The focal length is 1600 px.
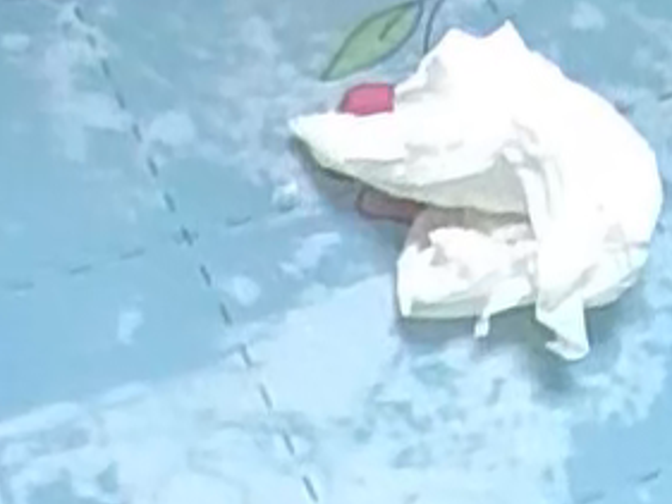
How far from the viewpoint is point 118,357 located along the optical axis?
329 mm

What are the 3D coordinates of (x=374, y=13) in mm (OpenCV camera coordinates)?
(10, -60, 403)

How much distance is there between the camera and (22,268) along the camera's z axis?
0.35 metres

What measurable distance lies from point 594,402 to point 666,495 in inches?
1.01

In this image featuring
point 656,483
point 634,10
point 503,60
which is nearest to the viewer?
point 656,483

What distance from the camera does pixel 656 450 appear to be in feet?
1.03

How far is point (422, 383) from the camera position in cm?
32.5

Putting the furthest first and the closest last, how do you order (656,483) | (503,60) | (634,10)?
(634,10)
(503,60)
(656,483)

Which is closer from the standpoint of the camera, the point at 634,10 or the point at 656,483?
the point at 656,483

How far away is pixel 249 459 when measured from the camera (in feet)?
1.03

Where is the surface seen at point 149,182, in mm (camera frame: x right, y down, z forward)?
(-42, -16, 365)

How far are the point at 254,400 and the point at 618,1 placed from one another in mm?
153

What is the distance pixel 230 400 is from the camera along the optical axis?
0.32 metres

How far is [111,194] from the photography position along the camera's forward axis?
360 millimetres

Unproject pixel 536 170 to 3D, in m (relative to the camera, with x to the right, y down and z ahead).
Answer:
(0.040, -0.016, 0.314)

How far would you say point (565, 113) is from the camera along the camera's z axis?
321mm

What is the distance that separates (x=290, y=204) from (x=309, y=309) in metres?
0.03

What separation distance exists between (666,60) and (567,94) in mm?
72

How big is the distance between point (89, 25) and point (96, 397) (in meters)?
0.12

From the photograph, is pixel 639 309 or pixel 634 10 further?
pixel 634 10

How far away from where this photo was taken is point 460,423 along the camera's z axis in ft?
1.05

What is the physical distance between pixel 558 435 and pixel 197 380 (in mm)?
73

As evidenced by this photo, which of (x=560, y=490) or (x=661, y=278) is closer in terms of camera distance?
(x=560, y=490)
